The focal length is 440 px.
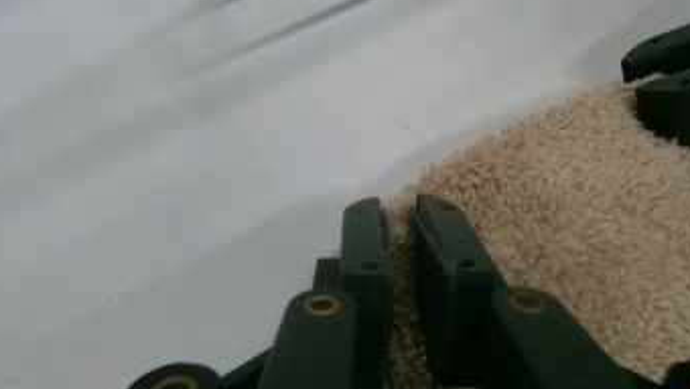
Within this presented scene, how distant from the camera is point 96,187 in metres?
0.112

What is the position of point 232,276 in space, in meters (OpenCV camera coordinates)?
(-0.027, 0.020, 0.107)

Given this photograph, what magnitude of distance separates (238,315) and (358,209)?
3.8 centimetres

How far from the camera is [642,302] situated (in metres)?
0.096

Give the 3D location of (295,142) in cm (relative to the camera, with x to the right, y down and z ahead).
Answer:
(-1.4, -1.5, 12.8)

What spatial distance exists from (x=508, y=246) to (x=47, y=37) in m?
0.139

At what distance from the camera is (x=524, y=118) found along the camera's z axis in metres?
0.140

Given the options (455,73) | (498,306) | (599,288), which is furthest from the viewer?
(455,73)

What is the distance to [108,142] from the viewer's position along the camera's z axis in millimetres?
118

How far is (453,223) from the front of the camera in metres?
0.086

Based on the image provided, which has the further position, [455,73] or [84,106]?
[455,73]

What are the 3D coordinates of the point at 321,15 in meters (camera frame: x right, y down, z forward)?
(-0.008, -0.061, 0.152)

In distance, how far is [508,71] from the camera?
155 millimetres

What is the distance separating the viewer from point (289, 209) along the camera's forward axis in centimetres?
11.8

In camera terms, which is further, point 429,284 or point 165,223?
point 165,223

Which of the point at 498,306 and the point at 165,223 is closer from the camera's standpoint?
the point at 498,306

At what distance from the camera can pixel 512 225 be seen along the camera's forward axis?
10.2 centimetres

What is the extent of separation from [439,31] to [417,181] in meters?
0.068

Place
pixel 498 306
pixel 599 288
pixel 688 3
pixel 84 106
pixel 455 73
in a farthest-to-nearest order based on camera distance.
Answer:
1. pixel 688 3
2. pixel 455 73
3. pixel 84 106
4. pixel 599 288
5. pixel 498 306

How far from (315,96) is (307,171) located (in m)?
0.027

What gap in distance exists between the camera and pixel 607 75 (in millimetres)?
163

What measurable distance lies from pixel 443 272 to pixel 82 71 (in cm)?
11.5

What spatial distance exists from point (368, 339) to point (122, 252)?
0.066m
